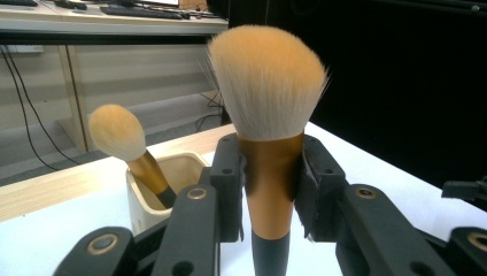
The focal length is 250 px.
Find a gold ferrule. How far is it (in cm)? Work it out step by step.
Pixel: (144, 168)
Endpoints: (139, 180), (159, 168)
Apparent span = √((159 - 139)² + (180 - 168)²) = 23 px
Actual span ≈ 2.2 cm
Depth = focal length × actual span / apparent span = 250 × 2.2 / 23 = 23.9 cm
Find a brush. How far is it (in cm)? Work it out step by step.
Pixel: (115, 128)
Endpoints: (95, 110), (167, 183)
Apparent span = √((167 - 95)² + (183 - 110)²) = 103 px
Actual span ≈ 9.4 cm
Depth = focal length × actual span / apparent span = 250 × 9.4 / 103 = 22.8 cm
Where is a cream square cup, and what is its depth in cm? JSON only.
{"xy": [182, 165], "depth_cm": 29.2}
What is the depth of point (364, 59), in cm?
110.4
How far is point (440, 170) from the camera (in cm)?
100.0
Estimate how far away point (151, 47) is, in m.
1.425
